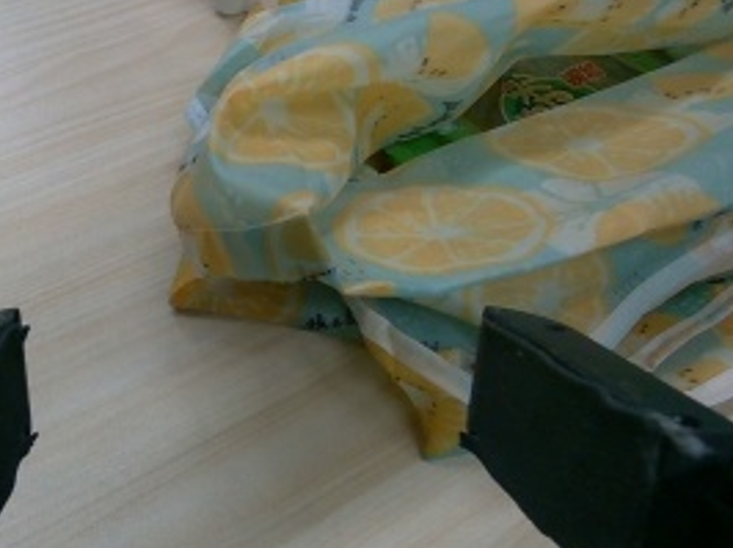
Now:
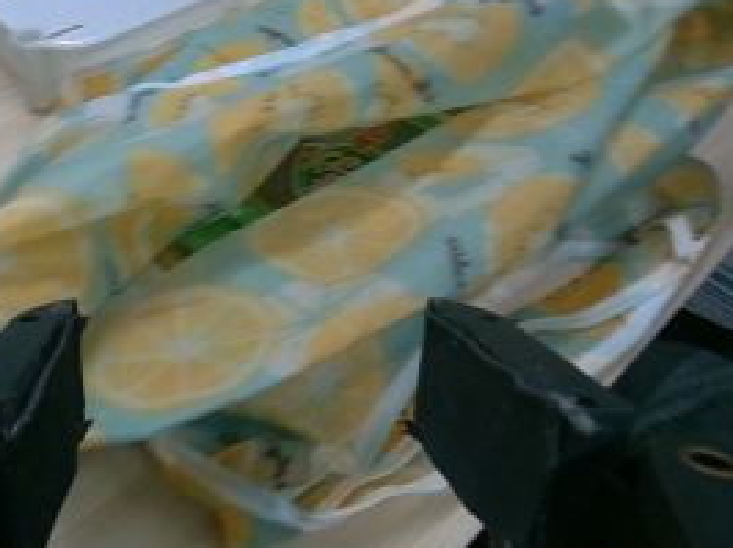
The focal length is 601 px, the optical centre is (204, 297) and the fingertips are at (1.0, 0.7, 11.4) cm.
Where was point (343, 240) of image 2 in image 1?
[600, 148]
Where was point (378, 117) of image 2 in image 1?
[669, 20]
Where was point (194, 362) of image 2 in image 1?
[455, 241]
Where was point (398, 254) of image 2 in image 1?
[681, 157]
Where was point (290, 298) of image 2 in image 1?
[555, 192]
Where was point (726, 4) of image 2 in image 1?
out of view
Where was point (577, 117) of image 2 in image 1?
out of view
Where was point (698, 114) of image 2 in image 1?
out of view
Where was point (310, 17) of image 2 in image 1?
out of view
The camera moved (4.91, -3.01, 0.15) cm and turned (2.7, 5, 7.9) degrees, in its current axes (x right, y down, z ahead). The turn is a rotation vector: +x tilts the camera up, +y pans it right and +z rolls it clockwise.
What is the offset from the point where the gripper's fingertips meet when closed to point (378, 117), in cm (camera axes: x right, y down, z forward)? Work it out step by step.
Match in image 1: (669, 20)
Lens distortion: small
Without the rotation = (669, 20) rotated by (-2.7, -5, -7.9) degrees = (545, 15)
Parallax in x = 545 - 378 = 167 px
Pixels from centre = 545 - 204 = 341 px
Depth = (focal length * move right - pixels from centre * move ahead) / parallax = (601 * 4.91 - 341 * 0.15) / 167 = (2950.91 - 51.15) / 167 = 2899.76 / 167 = 17.4 cm
Right of the camera = (x - centre x) * depth / focal length = (378 - 204) * 17.4 / 601 = 5.0 cm
Down from the camera = (y - centre y) * depth / focal length = (117 - 297) * 17.4 / 601 = -5.2 cm
From the fingertips = (right, down, depth) - fingertips = (5.0, -5.2, 17.4) - (1.0, 0.7, 11.4) = (4.0, -5.9, 6.0) cm
Would closing now pinch that exact spot? no
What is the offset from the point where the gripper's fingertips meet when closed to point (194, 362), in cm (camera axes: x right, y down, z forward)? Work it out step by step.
Match in image 1: (455, 241)
Lens distortion: small
Without the rotation = (455, 241) rotated by (-2.7, -5, -7.9) degrees = (387, 241)
Parallax in x = 387 - 194 = 193 px
Pixels from centre = 387 - 204 = 183 px
Depth = (focal length * move right - pixels from centre * move ahead) / parallax = (601 * 4.91 - 183 * 0.15) / 193 = (2950.91 - 27.45) / 193 = 2923.46 / 193 = 15.1 cm
Right of the camera = (x - centre x) * depth / focal length = (194 - 204) * 15.1 / 601 = -0.3 cm
Down from the camera = (y - centre y) * depth / focal length = (362 - 297) * 15.1 / 601 = 1.6 cm
From the fingertips = (right, down, depth) - fingertips = (-0.3, 1.6, 15.1) - (1.0, 0.7, 11.4) = (-1.3, 0.9, 3.7) cm
Would closing now pinch that exact spot? no
